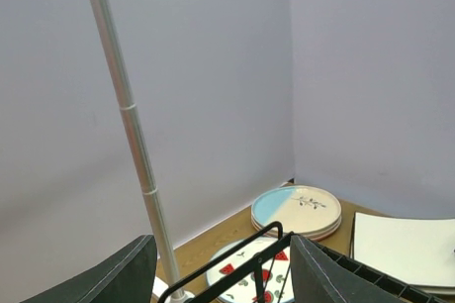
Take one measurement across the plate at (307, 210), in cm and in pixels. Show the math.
True span ~ 21.2 cm
Edges: (255, 200), (340, 217)
Span in pixels = sqrt((340 - 255)**2 + (217 - 200)**2) = 87 px
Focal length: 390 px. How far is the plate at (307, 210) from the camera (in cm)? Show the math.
Depth = focal length * true span / span in pixels = 390 * 21.2 / 87 = 95.0 cm
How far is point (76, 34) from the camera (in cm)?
60.6
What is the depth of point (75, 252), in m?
0.715
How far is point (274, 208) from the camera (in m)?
0.927
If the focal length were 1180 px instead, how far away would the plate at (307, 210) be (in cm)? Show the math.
Depth = focal length * true span / span in pixels = 1180 * 21.2 / 87 = 287.5 cm
